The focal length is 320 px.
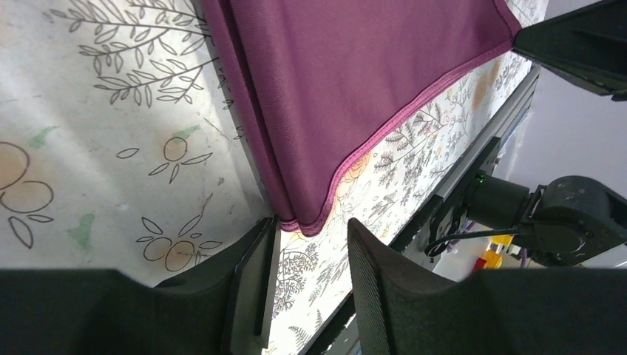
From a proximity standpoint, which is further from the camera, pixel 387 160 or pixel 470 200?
pixel 470 200

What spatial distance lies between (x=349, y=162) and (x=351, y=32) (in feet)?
0.21

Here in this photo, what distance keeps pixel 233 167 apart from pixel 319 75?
0.05 metres

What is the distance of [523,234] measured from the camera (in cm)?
35.0

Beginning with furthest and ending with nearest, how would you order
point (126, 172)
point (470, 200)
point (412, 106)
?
point (470, 200)
point (412, 106)
point (126, 172)

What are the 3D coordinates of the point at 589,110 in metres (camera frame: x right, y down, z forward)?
(0.474, -0.121, 0.542)

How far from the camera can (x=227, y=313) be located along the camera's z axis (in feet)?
0.21

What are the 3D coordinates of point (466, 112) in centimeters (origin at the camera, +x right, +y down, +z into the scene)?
(15.6, -7.0, 32.5)

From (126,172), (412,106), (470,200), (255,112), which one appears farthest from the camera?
(470,200)

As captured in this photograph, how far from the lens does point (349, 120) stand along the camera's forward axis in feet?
0.53

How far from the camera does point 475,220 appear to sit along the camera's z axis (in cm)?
40.5

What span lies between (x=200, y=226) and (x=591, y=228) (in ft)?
1.20

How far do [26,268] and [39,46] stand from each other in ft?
0.19

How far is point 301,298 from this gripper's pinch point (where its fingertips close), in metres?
0.07

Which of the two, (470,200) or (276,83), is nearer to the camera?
(276,83)

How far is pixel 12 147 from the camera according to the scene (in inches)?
2.93

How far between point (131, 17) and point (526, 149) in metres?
0.74

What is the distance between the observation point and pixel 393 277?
0.07 metres

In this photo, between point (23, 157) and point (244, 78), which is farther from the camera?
point (244, 78)

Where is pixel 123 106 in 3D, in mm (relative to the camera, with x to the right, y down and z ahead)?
(-54, -21, 89)

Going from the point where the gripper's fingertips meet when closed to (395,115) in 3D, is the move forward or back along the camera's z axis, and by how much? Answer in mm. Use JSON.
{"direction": "forward", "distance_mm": 47}

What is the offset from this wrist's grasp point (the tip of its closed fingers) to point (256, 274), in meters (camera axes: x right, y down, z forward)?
(-0.015, 0.009, -0.055)

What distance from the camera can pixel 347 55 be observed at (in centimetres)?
14.5

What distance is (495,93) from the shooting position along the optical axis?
0.38 m

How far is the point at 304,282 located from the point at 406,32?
6.26 inches

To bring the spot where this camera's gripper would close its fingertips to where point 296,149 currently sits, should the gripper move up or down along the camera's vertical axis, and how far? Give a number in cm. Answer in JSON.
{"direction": "up", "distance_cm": 3.1}

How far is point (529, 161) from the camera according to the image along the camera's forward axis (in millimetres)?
653
